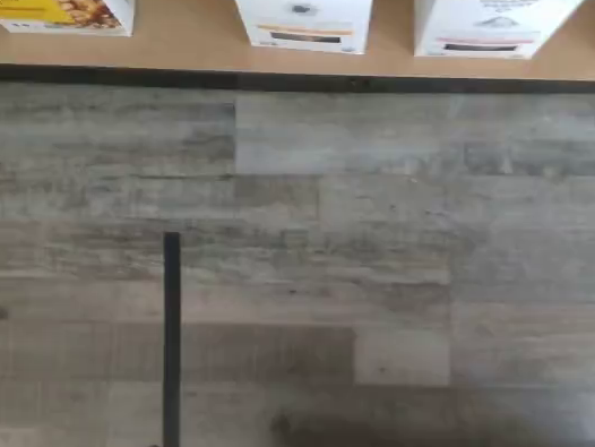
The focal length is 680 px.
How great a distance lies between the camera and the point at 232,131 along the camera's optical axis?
793 millimetres

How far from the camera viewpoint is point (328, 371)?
0.761 metres

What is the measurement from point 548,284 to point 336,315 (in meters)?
0.238

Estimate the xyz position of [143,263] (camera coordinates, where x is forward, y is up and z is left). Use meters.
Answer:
(0.784, -0.045, 0.176)

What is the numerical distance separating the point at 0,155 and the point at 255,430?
430mm

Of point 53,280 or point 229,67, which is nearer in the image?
point 229,67

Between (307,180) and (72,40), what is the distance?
0.290m

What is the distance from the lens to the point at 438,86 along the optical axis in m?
0.756

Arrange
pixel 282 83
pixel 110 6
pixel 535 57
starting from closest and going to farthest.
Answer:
1. pixel 110 6
2. pixel 535 57
3. pixel 282 83

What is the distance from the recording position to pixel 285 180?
2.572ft

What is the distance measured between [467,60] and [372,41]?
101 mm

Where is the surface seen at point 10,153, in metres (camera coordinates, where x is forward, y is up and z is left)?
(0.805, 0.081, 0.332)

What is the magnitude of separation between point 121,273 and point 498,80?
0.468m

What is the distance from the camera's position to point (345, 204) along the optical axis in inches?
30.60

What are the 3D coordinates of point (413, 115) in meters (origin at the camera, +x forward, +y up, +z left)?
(0.784, 0.124, -0.134)

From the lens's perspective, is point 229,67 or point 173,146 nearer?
point 229,67

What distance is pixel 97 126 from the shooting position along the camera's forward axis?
2.628 feet

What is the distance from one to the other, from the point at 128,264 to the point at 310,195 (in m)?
0.222

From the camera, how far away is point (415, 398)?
29.59 inches

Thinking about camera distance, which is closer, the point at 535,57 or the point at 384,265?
the point at 535,57

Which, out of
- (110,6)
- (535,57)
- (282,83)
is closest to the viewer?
(110,6)

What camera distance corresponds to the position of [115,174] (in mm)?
795

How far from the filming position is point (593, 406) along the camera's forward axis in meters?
0.739
